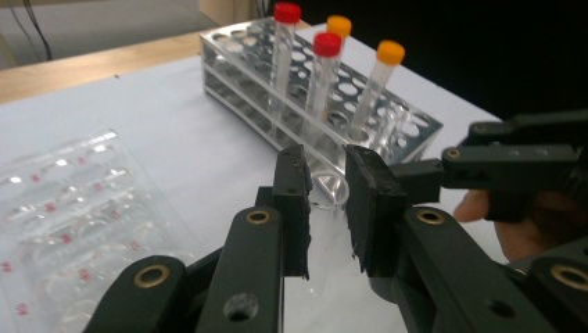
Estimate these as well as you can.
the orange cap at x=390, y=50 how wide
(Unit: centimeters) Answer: 2.1 centimeters
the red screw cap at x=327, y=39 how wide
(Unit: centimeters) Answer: 1.9 centimeters
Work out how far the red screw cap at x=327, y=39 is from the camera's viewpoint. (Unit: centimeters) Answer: 21.3 centimeters
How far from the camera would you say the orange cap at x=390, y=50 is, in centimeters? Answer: 23.9 centimeters
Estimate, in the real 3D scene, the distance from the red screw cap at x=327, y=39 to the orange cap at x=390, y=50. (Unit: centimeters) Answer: 5.8 centimeters
